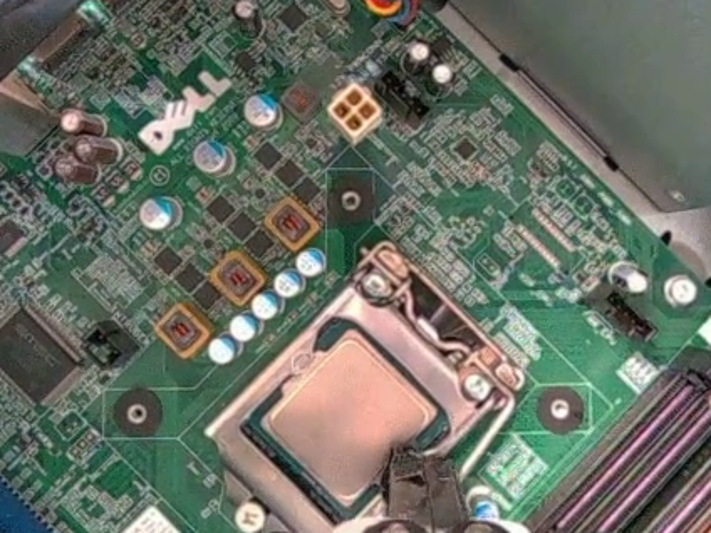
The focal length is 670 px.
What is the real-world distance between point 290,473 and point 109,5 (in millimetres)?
127

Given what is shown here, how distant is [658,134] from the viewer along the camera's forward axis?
0.149 metres

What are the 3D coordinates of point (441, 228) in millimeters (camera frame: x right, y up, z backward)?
(23, 10, -172)

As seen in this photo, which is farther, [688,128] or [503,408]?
[503,408]

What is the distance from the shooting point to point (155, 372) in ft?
0.564

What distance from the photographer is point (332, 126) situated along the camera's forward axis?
0.171 m

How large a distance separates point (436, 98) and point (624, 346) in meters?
0.082

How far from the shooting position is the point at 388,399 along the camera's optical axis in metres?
0.166

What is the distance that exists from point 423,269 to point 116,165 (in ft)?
0.274

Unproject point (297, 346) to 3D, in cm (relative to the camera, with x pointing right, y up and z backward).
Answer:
(-1.4, -1.9, -16.6)

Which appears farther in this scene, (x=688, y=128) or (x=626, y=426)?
(x=626, y=426)

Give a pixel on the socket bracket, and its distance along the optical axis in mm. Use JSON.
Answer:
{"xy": [369, 398], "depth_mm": 166}

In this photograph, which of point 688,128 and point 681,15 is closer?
point 681,15

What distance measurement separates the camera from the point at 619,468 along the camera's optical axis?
0.167m

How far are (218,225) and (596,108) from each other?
10.1 cm

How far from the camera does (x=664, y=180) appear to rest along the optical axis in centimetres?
16.3

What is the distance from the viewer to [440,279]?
0.564 feet

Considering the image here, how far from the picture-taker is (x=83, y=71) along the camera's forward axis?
0.171m
